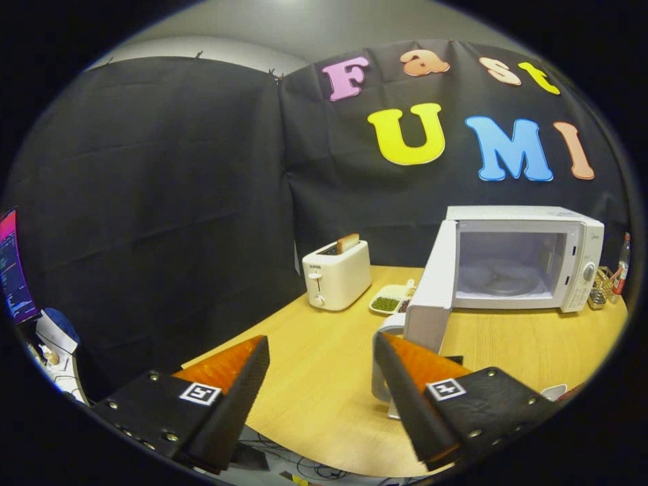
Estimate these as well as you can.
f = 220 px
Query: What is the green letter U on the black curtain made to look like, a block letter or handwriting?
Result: A block letter, but it's yellow.
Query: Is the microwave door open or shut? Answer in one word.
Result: Open
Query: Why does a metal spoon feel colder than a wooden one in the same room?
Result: Metal conducts heat away from your hand faster than wood does.
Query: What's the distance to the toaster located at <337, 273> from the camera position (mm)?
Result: 517
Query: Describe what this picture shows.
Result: A two-fingered gripper faces a wooden table with white kitchen appliances on it, in front of a black curtain decorated with colourful letters.
